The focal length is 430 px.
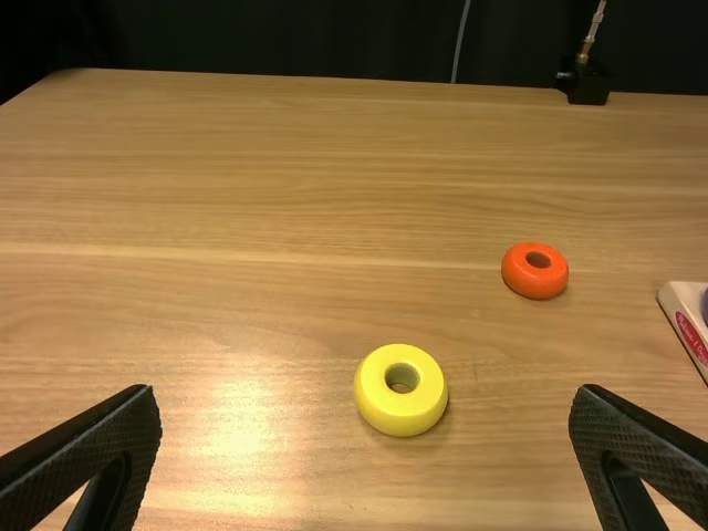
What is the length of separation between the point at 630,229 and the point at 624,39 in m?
0.344

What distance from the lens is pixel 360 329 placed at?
268 mm

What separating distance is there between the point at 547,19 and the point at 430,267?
417 millimetres

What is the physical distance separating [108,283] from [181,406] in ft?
0.379

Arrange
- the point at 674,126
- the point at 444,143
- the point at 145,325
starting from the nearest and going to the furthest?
the point at 145,325, the point at 444,143, the point at 674,126

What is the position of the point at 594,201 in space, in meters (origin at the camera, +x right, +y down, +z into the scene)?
(0.208, -0.054, 0.378)

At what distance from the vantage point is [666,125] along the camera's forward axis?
1.639 feet

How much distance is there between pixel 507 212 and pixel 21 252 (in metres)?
0.374

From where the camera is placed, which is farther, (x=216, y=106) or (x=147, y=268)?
(x=216, y=106)

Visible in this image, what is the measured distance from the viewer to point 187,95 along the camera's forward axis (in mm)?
518

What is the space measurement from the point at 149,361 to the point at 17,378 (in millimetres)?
69

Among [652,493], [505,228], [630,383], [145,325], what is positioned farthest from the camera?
[505,228]

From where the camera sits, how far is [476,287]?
0.976 feet

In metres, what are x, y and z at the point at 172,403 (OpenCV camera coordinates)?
(-0.098, 0.074, 0.227)

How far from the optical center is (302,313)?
27.6 centimetres

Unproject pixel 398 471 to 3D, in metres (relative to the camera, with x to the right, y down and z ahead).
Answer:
(0.019, 0.099, 0.205)

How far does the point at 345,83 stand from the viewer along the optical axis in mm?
559

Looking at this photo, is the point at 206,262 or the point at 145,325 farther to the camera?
the point at 206,262

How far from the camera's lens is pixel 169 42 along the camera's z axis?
1.848ft

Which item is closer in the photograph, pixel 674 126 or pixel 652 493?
pixel 652 493

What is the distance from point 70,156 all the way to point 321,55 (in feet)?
1.064

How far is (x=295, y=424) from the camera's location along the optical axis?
0.726ft

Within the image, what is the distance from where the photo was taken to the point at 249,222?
342 mm
